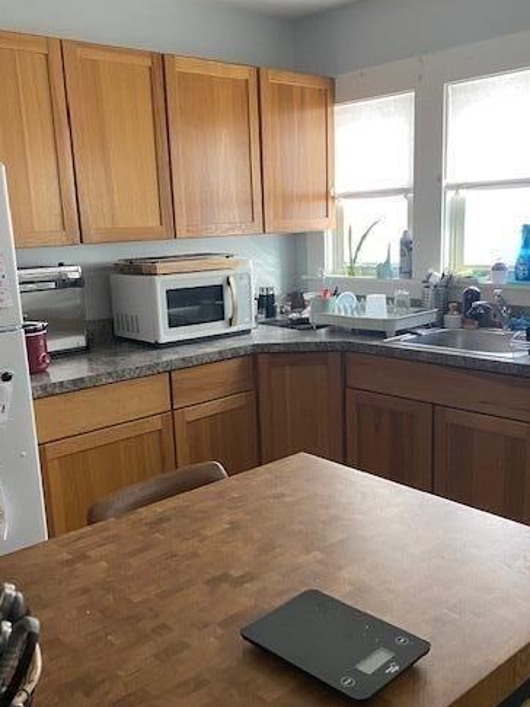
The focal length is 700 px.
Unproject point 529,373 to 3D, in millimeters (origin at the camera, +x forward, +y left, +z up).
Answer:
(2331, -868, -66)

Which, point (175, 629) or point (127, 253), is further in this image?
point (127, 253)

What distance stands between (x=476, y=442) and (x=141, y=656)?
1926mm

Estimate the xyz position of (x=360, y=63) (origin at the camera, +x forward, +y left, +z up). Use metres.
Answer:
(3.46, -0.46, 1.39)

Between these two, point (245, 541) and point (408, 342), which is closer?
point (245, 541)

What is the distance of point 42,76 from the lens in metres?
2.58

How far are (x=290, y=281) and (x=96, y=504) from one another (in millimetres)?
2692

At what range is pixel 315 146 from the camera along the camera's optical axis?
3.52 meters

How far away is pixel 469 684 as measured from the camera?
777mm

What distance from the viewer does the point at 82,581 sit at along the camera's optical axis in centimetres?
102

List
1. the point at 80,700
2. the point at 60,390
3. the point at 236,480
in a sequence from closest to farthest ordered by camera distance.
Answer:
the point at 80,700 < the point at 236,480 < the point at 60,390

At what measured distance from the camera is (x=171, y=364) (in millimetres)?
2688

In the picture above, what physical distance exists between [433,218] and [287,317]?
82cm

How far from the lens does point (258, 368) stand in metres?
3.01

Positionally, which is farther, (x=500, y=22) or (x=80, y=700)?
(x=500, y=22)

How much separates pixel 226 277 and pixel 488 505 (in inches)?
55.6

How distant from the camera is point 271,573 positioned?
1.03 meters

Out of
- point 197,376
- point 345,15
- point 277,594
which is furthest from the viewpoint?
point 345,15

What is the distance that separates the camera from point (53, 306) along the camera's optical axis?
279 centimetres

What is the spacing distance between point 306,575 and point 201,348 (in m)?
1.92

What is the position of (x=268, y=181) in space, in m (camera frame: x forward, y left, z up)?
(3.35, -0.02, 0.81)

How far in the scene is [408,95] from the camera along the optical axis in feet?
10.8

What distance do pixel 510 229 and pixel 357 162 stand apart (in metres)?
0.90
